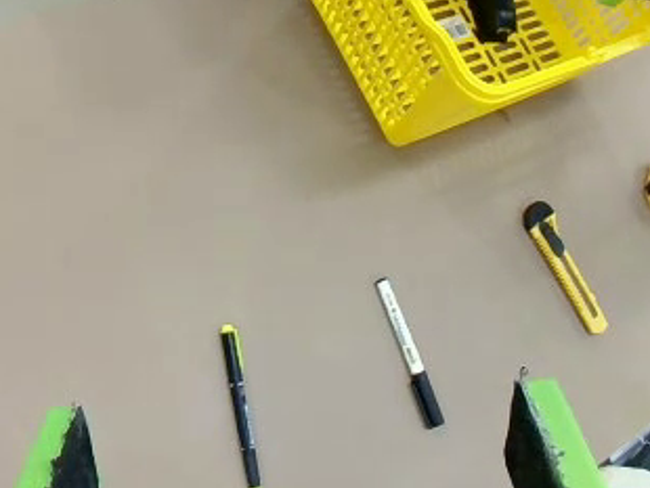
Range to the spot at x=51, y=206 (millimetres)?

Roughly 588mm from the viewpoint.

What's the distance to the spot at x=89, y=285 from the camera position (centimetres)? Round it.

Somewhere near 58cm.

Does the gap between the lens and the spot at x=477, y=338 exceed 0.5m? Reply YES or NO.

YES.

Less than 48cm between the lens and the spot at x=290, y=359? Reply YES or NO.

NO.

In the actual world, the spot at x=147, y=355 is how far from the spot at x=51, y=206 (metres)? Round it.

About 0.14m, straight-line.

